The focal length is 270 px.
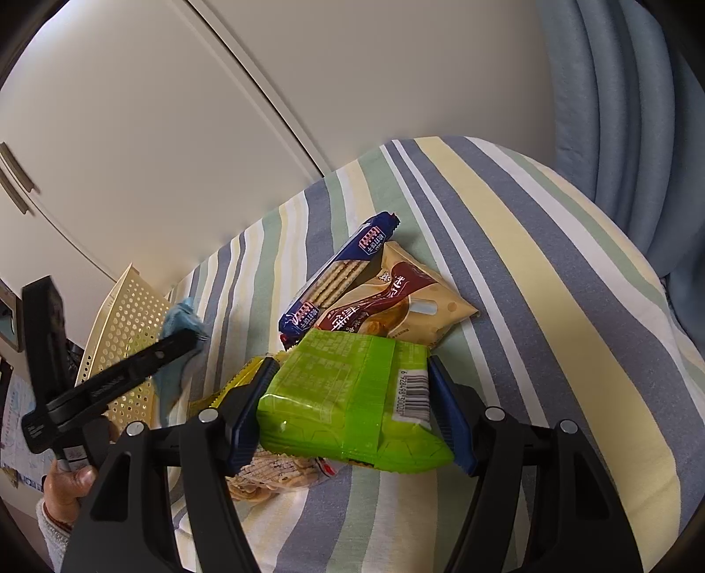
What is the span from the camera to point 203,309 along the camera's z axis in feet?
1.058

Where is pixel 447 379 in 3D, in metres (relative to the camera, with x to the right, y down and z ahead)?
(0.036, 0.033, 0.094)

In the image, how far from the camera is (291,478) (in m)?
0.122

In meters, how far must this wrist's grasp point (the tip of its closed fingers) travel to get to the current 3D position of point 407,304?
0.044

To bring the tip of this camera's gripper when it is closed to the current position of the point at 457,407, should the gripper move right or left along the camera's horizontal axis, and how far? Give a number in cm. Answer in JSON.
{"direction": "right", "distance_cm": 3.3}

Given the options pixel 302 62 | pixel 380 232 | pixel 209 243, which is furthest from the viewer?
pixel 209 243

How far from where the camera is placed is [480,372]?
0.134 m

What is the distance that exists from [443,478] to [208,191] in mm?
398

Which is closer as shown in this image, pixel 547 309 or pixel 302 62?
pixel 547 309

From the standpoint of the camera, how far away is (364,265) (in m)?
0.183

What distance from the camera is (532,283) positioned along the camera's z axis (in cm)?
14.5

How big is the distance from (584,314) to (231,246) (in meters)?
0.414

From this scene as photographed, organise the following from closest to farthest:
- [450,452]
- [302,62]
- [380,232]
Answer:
[450,452]
[380,232]
[302,62]

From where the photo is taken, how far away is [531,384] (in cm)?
11.4

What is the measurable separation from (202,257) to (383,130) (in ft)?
1.101

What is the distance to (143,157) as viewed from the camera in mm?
252

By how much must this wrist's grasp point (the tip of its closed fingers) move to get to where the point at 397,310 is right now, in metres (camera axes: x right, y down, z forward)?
(0.023, -0.026, 0.016)

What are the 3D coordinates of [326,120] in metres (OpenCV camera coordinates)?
(-0.031, -0.207, 0.283)

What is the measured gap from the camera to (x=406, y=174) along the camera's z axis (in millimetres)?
272

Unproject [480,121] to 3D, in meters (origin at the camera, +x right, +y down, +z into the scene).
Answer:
(0.181, -0.238, 0.296)

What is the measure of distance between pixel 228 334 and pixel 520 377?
0.266 m

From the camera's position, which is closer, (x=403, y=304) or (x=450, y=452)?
(x=450, y=452)

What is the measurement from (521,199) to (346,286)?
160mm

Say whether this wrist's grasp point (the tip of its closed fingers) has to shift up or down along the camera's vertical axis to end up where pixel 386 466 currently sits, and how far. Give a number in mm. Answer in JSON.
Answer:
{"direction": "down", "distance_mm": 21}

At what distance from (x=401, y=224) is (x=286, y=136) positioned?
0.624ft

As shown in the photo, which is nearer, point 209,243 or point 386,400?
point 386,400

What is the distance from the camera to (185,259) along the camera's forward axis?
392mm
